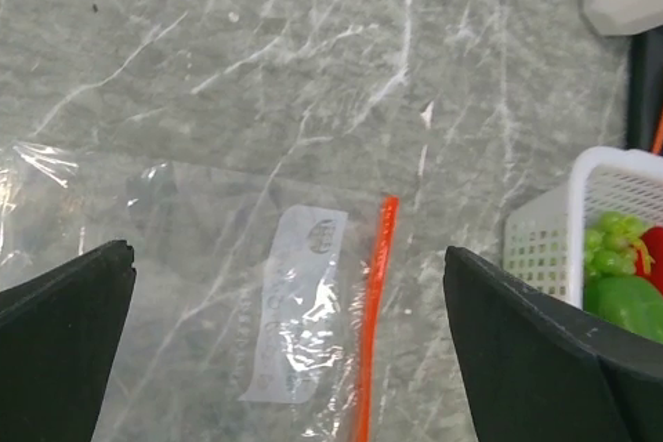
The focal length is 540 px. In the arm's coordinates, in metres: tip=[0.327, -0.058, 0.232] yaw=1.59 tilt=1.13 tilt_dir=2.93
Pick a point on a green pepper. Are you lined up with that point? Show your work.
Green pepper: at (629, 303)
Going straight down, the gripper lands at: (146, 278)
Gap right in the picture ≈ 0.353 m
Gap up in the picture ≈ -0.011 m
Picture right, in the arm's axes = (cos(yaw), sin(yaw)) = (cos(1.59), sin(1.59)) = (-0.019, 1.000)
Picture up, in the arm's axes = (-sin(yaw), cos(yaw)) = (-1.000, -0.019)
Move = gap right × picture right + gap up × picture up = 0.353 × (-0.019, 1.000) + (-0.011) × (-1.000, -0.019) = (0.004, 0.353) m
Target = tip + move = (0.327, -0.058) + (0.004, 0.353) = (0.331, 0.295) m
Distance to move = √(0.004² + 0.353²) = 0.353 m
Lined up (within 0.02 m)? 0.353 ≥ 0.02, so no
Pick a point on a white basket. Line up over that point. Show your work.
White basket: at (659, 189)
Going straight down, the gripper lands at: (146, 278)
Gap right in the picture ≈ 0.379 m
Gap up in the picture ≈ 0.079 m
Picture right, in the arm's axes = (cos(yaw), sin(yaw)) = (cos(1.59), sin(1.59)) = (-0.019, 1.000)
Picture up, in the arm's axes = (-sin(yaw), cos(yaw)) = (-1.000, -0.019)
Move = gap right × picture right + gap up × picture up = 0.379 × (-0.019, 1.000) + 0.079 × (-1.000, -0.019) = (-0.086, 0.377) m
Target = tip + move = (0.327, -0.058) + (-0.086, 0.377) = (0.241, 0.319) m
Distance to move = √((-0.086)² + 0.377²) = 0.387 m
Already lined up (within 0.02 m)? 0.387 ≥ 0.02, so no
